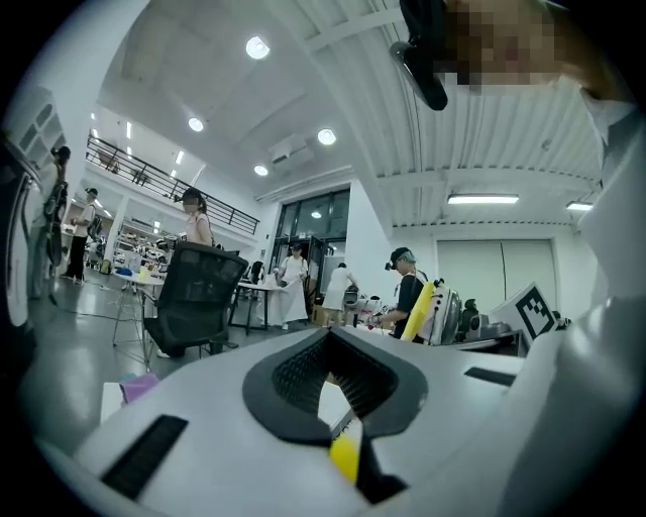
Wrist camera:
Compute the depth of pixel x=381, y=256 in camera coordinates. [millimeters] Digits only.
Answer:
3392
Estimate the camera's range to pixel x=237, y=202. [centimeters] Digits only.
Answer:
507.5
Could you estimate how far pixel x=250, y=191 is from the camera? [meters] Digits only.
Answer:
5.539
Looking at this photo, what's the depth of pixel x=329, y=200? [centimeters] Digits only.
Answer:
488.9
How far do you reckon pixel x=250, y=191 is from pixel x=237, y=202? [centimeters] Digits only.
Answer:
81.4
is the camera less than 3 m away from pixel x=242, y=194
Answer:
No
